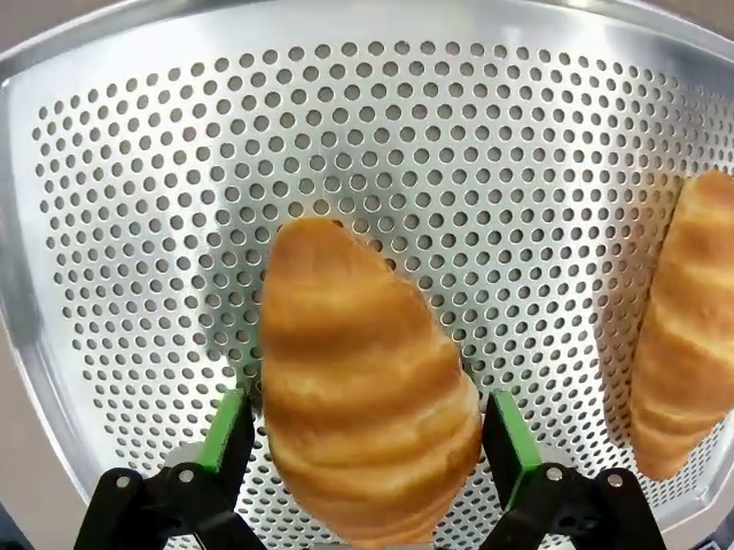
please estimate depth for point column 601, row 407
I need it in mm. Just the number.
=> 165
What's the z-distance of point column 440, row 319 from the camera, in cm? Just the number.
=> 14.3
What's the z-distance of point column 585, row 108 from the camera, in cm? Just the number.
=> 12.3
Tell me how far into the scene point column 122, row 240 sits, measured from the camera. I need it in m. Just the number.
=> 0.125
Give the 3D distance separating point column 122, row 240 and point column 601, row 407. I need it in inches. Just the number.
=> 8.2
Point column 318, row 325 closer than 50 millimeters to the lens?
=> No.
